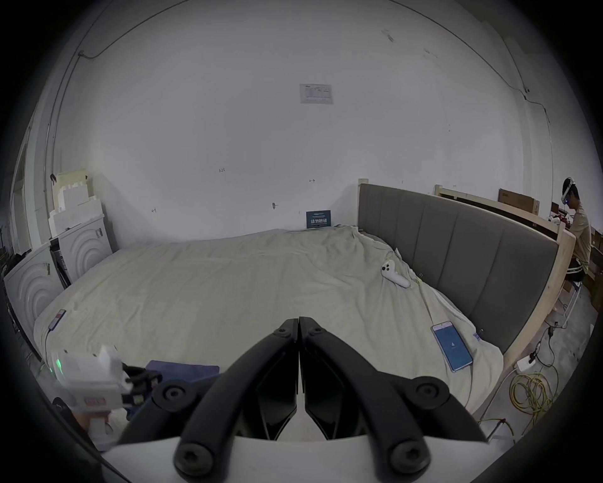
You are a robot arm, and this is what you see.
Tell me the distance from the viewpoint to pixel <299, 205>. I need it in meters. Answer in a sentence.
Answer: Along the camera's viewing axis, pixel <299, 205> is 1.217 m out.
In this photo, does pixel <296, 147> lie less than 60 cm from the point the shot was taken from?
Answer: no
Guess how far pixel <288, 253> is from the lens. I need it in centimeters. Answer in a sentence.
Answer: The camera sees pixel <288, 253> at a depth of 83.3 cm.
